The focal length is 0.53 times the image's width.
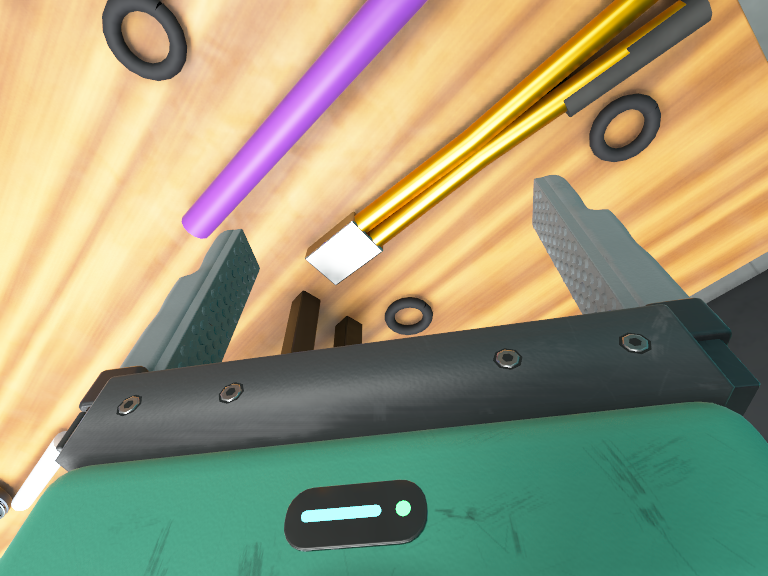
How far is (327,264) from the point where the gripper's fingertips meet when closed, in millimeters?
250

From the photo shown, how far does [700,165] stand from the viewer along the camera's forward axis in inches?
14.64

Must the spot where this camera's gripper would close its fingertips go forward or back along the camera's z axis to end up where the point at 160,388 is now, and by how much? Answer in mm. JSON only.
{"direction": "back", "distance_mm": 81}

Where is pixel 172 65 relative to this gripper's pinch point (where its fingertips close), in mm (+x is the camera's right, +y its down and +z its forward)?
(-153, -136, 137)

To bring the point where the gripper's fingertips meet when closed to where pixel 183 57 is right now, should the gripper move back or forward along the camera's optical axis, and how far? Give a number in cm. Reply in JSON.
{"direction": "forward", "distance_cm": 13.7}

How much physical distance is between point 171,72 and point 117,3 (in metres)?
0.05

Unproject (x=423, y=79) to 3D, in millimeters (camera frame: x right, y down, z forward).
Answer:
(30, -161, 321)

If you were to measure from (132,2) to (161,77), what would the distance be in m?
0.05

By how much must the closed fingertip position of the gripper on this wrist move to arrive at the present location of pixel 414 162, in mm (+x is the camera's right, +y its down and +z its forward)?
(26, -85, 201)

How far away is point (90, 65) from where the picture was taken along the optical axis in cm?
31.0

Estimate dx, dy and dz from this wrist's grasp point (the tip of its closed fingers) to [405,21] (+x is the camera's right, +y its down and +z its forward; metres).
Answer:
(0.013, -0.154, 0.115)

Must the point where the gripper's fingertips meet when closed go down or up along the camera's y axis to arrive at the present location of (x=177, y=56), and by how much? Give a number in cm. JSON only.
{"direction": "up", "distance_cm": 14.1}

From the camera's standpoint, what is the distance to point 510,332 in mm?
76

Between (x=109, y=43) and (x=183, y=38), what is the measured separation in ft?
0.17

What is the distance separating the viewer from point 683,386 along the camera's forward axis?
61 mm

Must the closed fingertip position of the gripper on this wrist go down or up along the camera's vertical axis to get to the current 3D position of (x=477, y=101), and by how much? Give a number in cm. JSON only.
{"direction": "up", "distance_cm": 12.5}

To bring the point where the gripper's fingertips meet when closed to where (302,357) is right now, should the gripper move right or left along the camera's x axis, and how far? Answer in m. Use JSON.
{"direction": "left", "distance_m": 0.017}

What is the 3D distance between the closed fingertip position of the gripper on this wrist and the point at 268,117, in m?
0.21

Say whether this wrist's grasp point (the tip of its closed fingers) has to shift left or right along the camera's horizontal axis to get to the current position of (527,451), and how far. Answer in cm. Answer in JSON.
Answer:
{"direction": "right", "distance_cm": 1.9}

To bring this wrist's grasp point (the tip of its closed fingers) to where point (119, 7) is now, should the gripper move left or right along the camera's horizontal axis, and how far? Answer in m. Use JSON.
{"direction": "left", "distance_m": 0.177}
